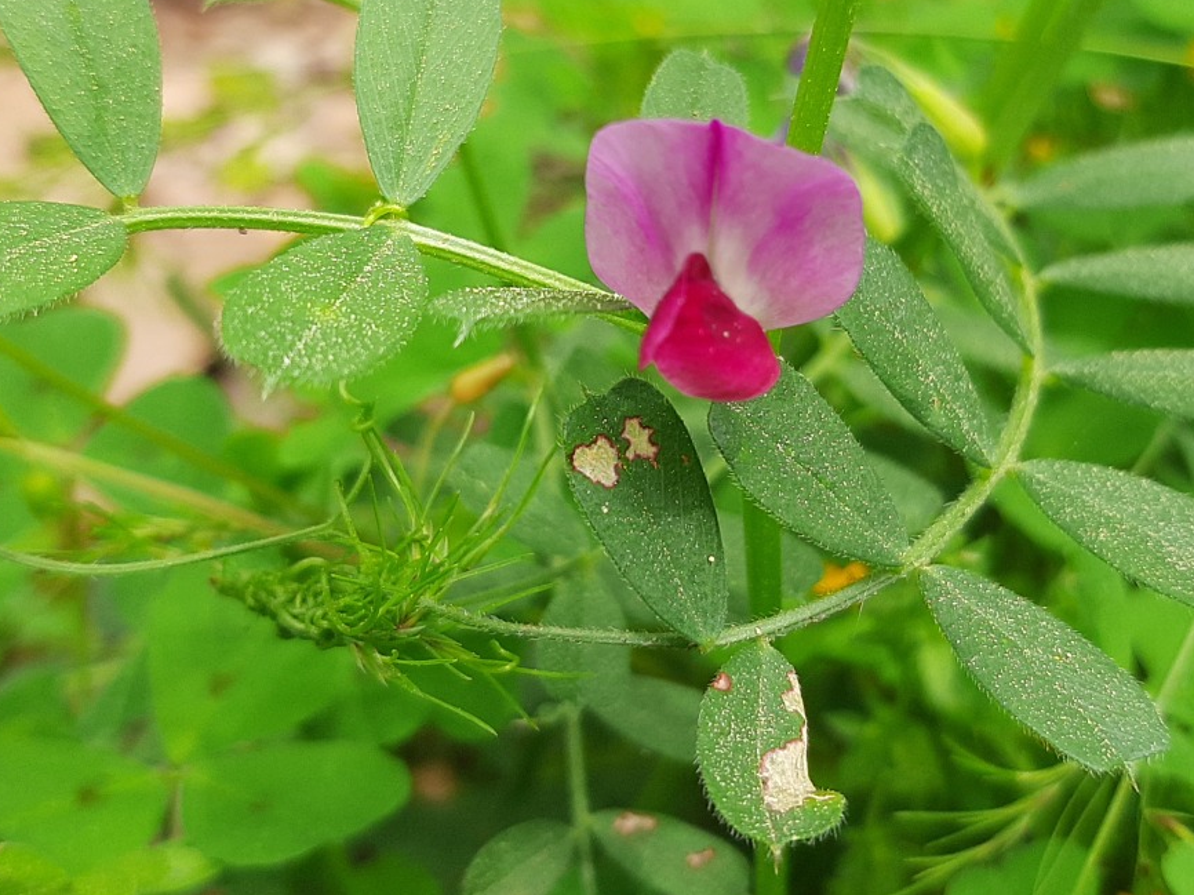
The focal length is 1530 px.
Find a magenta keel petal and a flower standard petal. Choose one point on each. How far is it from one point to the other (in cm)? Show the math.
Magenta keel petal: at (707, 341), depth ≈ 8.9 cm
Flower standard petal: at (783, 229), depth ≈ 8.9 cm
Difference across the image ≈ 0.8 cm
Depth difference = 8.9 - 8.9 = 0.0 cm
Straight-line distance = √(difference across the image² + depth difference²) = √(0.8² + 0.0²) = 0.8 cm
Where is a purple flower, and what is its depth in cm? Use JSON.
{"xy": [720, 246], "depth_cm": 9.2}
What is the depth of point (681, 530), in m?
0.096
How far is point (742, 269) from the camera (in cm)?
9.2
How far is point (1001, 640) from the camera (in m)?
0.097
